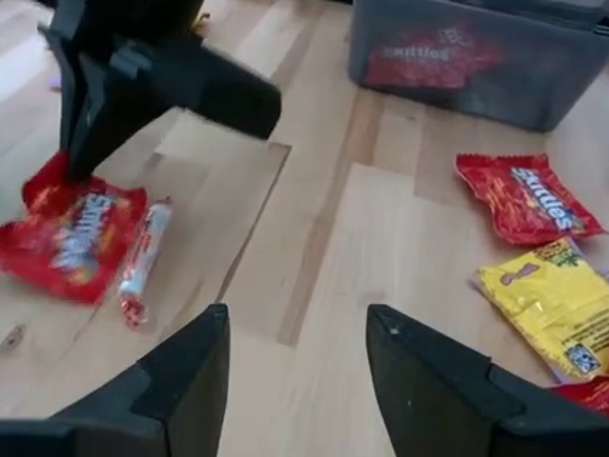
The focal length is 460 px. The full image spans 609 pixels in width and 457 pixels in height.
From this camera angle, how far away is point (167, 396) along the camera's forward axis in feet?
0.201

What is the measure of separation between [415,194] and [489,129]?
11.5 cm

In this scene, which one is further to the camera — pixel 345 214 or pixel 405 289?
pixel 345 214

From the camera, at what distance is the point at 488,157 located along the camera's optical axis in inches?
13.36

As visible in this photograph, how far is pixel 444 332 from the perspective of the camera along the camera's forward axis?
243 millimetres

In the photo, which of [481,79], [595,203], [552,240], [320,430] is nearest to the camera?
[320,430]

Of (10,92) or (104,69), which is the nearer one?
(104,69)

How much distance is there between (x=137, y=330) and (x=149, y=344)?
10 millimetres

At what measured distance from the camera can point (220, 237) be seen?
264 mm

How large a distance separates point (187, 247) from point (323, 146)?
0.439 feet

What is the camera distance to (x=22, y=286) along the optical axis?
8.75 inches

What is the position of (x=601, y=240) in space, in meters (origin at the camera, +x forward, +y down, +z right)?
(0.309, 0.008, 0.186)

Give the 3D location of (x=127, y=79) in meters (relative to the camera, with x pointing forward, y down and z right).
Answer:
(0.216, -0.072, -0.085)

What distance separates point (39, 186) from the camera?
0.240m

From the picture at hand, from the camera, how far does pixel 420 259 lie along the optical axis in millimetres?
276

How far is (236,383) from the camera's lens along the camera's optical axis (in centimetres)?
20.6

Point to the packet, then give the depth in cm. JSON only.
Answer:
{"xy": [62, 237], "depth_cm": 23.4}

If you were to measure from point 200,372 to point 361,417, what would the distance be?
15.3 centimetres
